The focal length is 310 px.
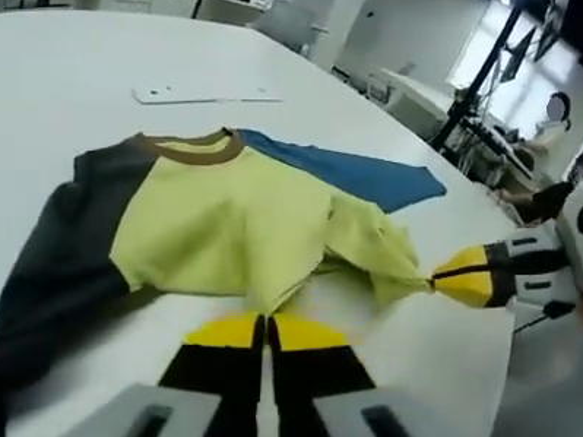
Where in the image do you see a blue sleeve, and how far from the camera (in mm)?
(358, 176), 450 mm

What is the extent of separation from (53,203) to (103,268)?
7.3 centimetres

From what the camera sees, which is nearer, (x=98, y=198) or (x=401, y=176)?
(x=98, y=198)

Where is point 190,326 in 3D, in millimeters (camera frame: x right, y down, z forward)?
(-66, 75, 193)

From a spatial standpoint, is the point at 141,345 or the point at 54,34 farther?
the point at 54,34

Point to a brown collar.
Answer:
(195, 146)

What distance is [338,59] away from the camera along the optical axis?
4606 mm

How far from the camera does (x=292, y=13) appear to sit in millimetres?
2517

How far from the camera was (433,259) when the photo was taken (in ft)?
1.258

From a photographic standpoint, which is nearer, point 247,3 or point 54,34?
point 54,34

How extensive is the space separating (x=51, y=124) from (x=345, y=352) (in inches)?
13.79

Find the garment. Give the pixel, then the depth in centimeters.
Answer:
[219, 230], 23.9 centimeters

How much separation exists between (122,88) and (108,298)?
0.327 m

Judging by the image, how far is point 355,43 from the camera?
4.375m

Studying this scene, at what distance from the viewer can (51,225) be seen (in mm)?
173

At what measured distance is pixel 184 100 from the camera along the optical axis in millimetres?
403

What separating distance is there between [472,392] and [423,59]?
487.2 centimetres

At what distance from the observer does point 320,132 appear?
51.9 cm

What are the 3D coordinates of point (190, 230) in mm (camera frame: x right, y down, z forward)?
(-75, 10, 223)

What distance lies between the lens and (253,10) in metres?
2.422
